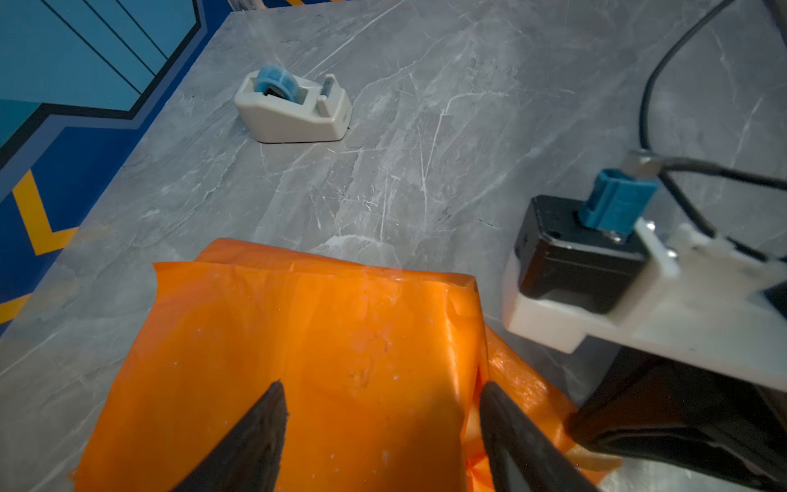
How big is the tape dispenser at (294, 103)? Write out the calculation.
Physical size: about 12.2 cm
Endpoints: (235, 103), (351, 103)
Size in the image = 351 - 235 = 116 px
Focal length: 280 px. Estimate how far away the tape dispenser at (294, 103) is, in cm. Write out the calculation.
Distance = focal length * physical size / size in the image = 280 * 12.2 / 116 = 29.4 cm
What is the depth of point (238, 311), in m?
0.146
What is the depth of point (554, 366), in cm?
18.3
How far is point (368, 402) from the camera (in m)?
0.118
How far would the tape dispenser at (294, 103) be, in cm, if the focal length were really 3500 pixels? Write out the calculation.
Distance = focal length * physical size / size in the image = 3500 * 12.2 / 116 = 368.1 cm
